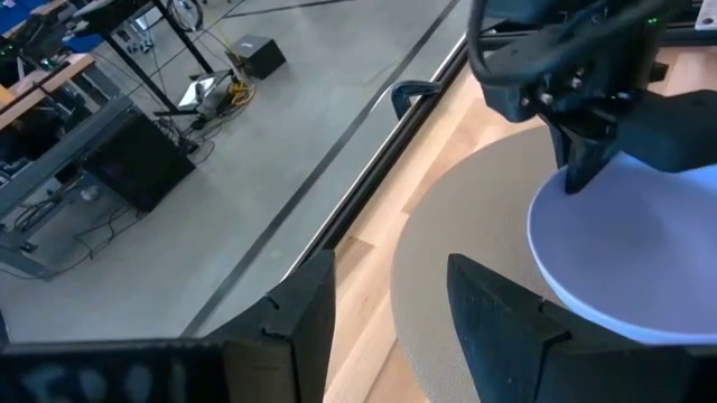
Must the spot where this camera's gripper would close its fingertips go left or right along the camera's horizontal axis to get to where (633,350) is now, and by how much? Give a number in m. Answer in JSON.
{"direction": "right", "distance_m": 0.023}

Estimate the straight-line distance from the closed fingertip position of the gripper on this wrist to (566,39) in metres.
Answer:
0.193

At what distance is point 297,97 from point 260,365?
273.3 centimetres

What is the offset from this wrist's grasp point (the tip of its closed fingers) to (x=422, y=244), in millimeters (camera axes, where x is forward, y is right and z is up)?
(300, 59, -26)

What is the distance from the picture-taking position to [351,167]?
1.920m

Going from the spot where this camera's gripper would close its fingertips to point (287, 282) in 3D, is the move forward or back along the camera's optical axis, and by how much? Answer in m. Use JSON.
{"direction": "back", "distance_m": 0.027}

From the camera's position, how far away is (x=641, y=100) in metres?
0.208

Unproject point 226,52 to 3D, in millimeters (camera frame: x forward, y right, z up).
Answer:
(3228, -1207, 1366)

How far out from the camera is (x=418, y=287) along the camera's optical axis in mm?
378

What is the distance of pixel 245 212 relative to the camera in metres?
2.026

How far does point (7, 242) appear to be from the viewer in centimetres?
234.4

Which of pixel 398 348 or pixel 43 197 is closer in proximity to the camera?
pixel 398 348

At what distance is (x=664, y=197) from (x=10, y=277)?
366.0 centimetres

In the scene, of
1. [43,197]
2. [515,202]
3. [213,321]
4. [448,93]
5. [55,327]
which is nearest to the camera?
[515,202]

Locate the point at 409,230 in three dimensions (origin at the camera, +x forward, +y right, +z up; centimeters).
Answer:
(42.9, 5.6, -3.0)

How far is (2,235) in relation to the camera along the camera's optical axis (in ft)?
7.695

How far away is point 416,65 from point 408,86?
6.235 ft

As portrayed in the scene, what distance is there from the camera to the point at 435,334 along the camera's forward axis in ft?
1.121

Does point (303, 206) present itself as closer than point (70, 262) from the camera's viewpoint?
Yes

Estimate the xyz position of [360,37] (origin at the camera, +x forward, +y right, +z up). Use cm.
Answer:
(285.5, -1.2, 132.0)

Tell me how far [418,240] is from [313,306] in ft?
1.148

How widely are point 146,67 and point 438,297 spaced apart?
4.421 metres

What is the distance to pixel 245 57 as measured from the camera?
9.648 feet

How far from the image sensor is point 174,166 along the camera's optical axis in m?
2.475

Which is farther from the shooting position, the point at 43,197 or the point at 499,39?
the point at 43,197

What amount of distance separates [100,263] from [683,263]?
2.771 meters

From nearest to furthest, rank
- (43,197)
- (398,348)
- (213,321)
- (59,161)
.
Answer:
(398,348) → (213,321) → (59,161) → (43,197)
